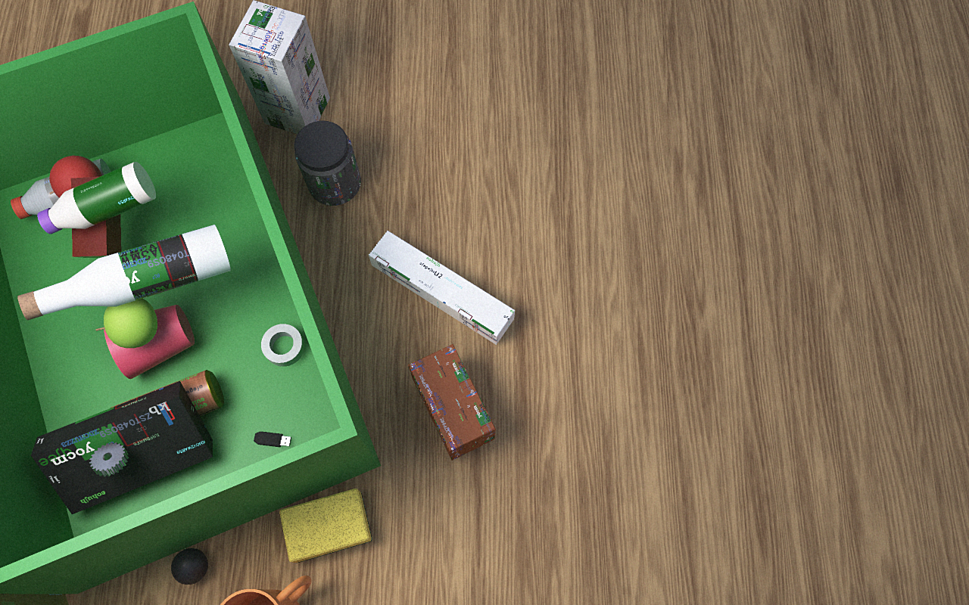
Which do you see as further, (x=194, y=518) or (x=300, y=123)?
(x=300, y=123)

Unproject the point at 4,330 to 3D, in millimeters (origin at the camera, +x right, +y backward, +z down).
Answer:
(-625, -1084, 37)

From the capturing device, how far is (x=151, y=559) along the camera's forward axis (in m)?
1.02

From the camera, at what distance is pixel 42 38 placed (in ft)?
4.25

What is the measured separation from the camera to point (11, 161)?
1160 millimetres

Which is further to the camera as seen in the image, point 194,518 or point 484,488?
point 484,488

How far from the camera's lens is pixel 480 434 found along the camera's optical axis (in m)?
1.02

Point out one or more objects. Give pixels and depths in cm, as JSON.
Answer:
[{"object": "box", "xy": [452, 401], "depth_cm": 103.3}, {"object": "bottle", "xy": [99, 200], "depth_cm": 101.2}]

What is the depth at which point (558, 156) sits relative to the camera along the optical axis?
1231 mm

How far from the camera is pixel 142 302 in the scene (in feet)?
3.33

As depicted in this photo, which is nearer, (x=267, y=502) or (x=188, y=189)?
(x=267, y=502)

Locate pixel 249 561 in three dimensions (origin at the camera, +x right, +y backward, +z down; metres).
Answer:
(-0.293, -1.038, 0.324)

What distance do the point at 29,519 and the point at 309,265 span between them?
1.515 ft

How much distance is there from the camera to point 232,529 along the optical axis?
105.1 cm

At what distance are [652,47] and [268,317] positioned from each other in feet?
2.34

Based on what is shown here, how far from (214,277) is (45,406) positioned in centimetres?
27.3

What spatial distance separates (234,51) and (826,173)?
2.791 feet

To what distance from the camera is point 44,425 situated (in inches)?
42.82
